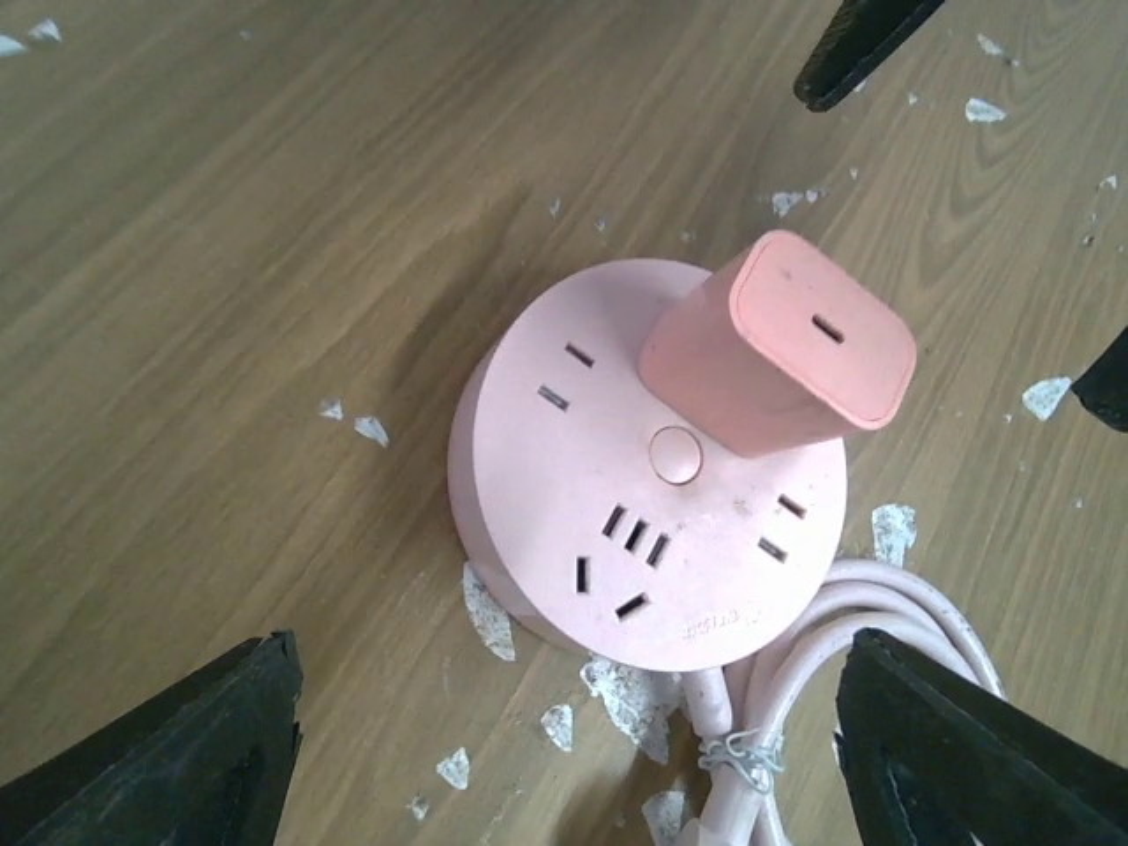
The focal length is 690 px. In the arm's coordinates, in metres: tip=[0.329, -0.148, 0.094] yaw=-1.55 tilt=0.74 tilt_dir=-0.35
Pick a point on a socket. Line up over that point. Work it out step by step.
Socket: pixel (647, 547)
Where the gripper would land: (463, 643)
Error right in the picture ≈ 0.037 m
Error up in the picture ≈ 0.022 m
Picture right, in the arm's axes = (cos(yaw), sin(yaw)) = (cos(-1.55), sin(-1.55)) = (0.021, -1.000)
Picture up, in the arm's axes = (-sin(yaw), cos(yaw)) = (1.000, 0.021)
Move = error right × picture right + error up × picture up = 0.037 × (0.021, -1.000) + 0.022 × (1.000, 0.021) = (0.023, -0.037) m
Goal = tip + move = (0.329, -0.148) + (0.023, -0.037) = (0.352, -0.185) m
Distance to move = √(0.023² + (-0.037)²) = 0.044 m
Already lined up (within 0.02 m)? 0.044 ≥ 0.02, so no
